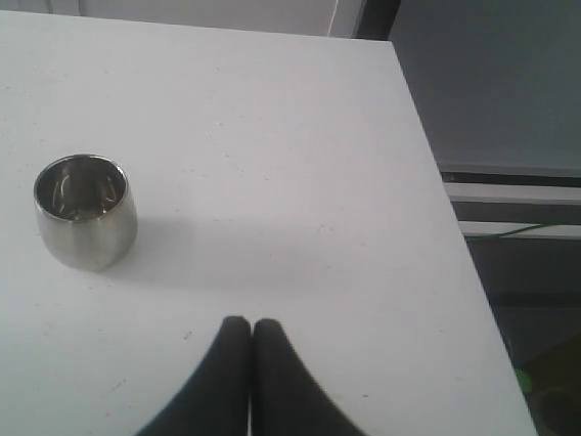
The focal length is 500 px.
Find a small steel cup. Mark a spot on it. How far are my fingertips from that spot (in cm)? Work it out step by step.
Where the fingertips would meet: pixel (250, 358), depth: about 12.0 cm
Small steel cup: pixel (82, 191), depth: about 41.5 cm
Ahead = object depth - fingertip depth = 41.5 - 12.0 = 29.5 cm
Right of the fingertips: about -13.9 cm
Down from the fingertips: about -5.9 cm
Distance = sqrt(ahead^2 + right^2 + down^2) = sqrt(29.5^2 + (-13.9)^2 + (-5.9)^2) = 33.1 cm
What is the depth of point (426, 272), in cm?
45.5
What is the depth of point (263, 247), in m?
0.45
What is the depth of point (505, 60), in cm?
107.8
